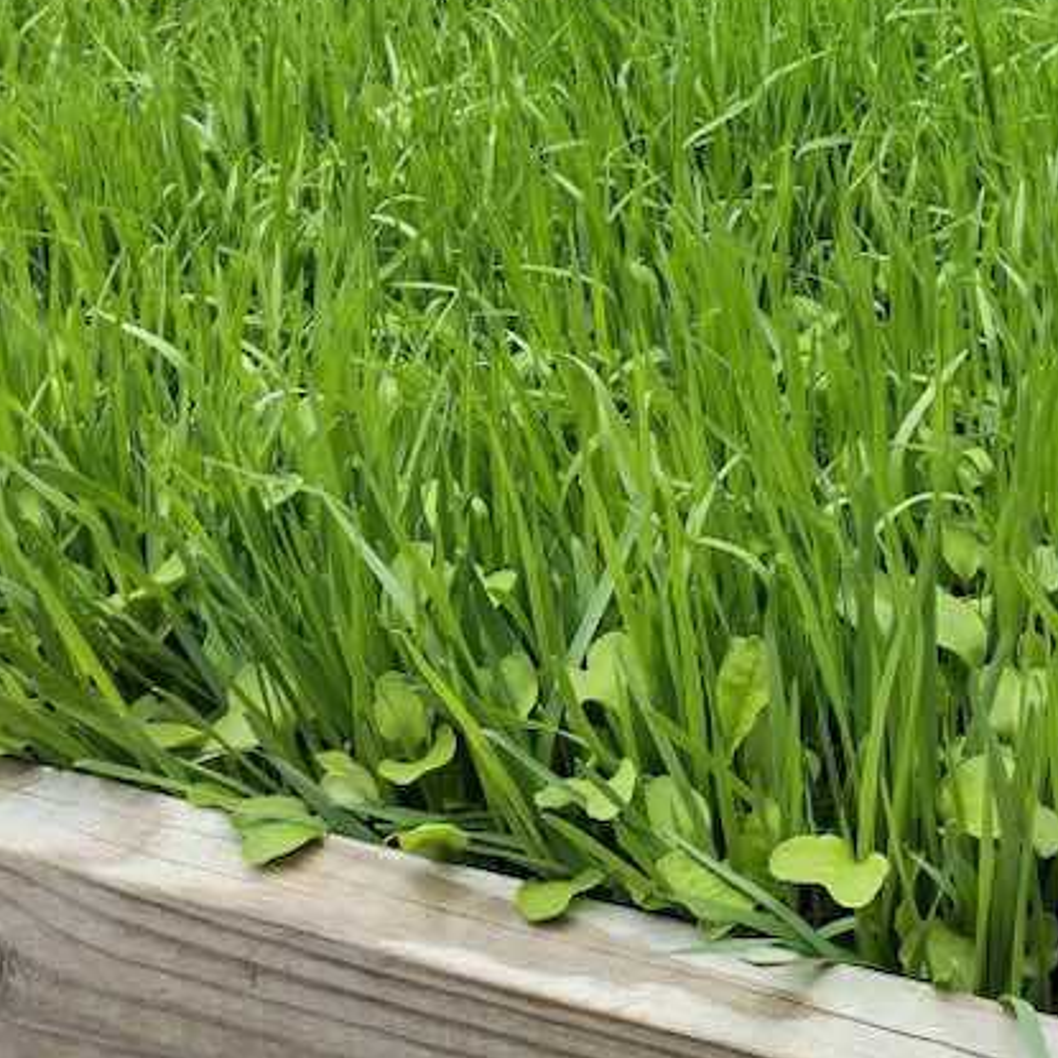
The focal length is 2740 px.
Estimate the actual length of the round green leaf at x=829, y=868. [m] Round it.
0.03

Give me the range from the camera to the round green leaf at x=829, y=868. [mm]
676

